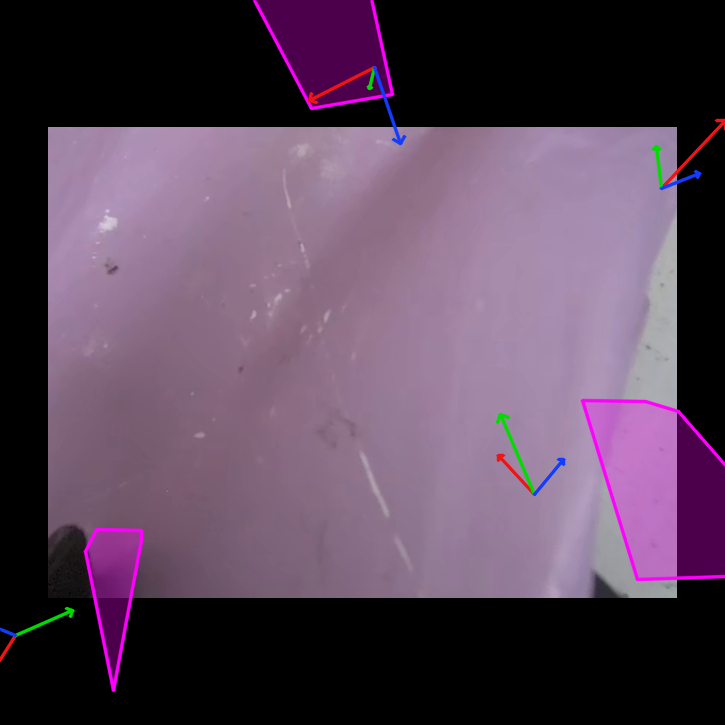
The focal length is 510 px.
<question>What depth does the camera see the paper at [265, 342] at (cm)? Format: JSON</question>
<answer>{"estimate_cm": 9.9}</answer>
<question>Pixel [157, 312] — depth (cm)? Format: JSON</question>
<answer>{"estimate_cm": 11.2}</answer>
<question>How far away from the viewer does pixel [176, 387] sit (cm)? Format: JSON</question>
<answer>{"estimate_cm": 10.4}</answer>
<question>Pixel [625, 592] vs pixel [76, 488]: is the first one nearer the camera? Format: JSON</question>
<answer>{"estimate": false}</answer>
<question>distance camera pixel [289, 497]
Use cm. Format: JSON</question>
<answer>{"estimate_cm": 8.5}</answer>
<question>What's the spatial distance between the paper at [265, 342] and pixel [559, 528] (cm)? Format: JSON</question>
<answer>{"estimate_cm": 5.6}</answer>
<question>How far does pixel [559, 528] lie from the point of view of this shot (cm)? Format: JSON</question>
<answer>{"estimate_cm": 7.2}</answer>
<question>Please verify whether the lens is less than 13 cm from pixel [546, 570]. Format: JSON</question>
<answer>{"estimate": true}</answer>
